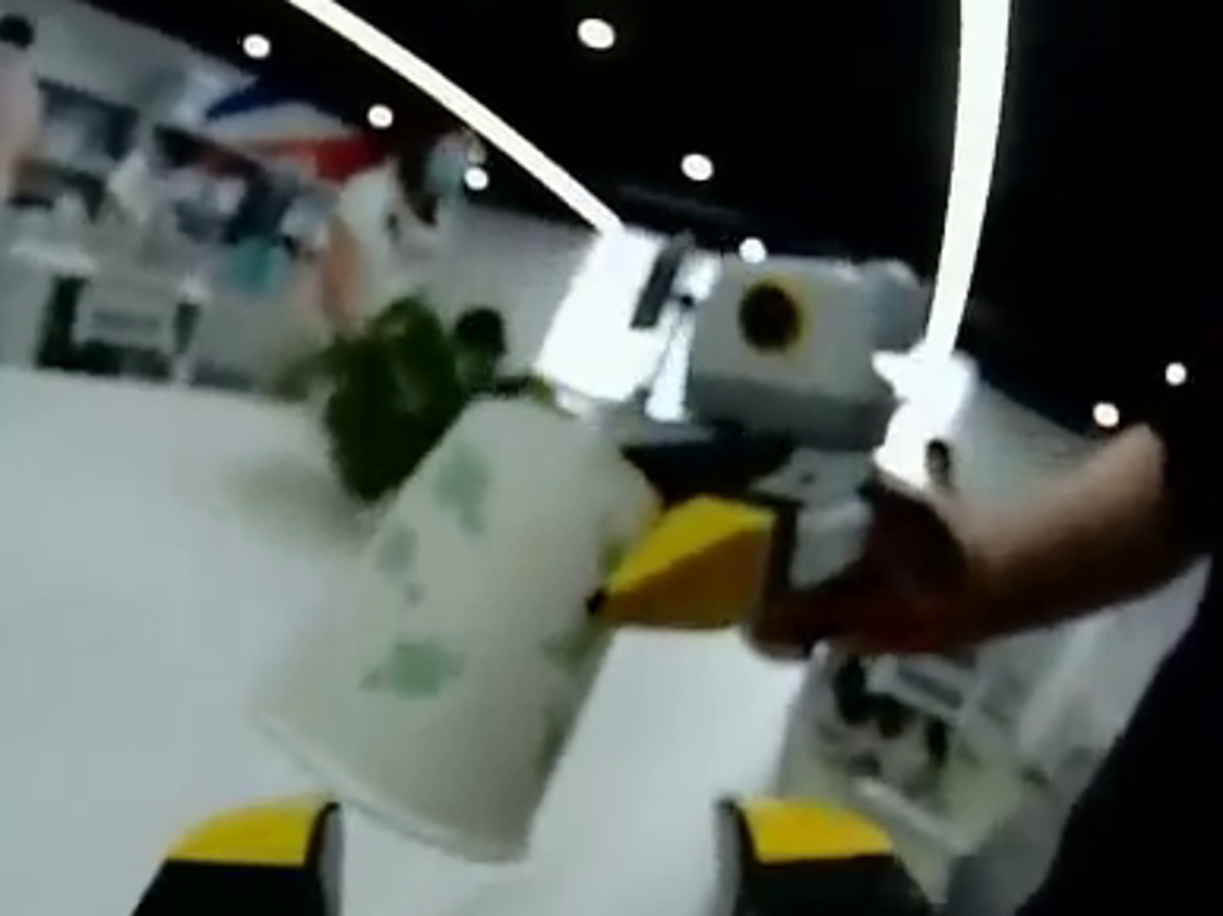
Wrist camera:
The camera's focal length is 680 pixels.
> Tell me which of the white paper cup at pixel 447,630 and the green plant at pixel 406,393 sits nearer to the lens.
The white paper cup
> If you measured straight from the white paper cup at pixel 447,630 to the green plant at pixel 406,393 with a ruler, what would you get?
About 667 mm
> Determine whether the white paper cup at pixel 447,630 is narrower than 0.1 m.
Yes
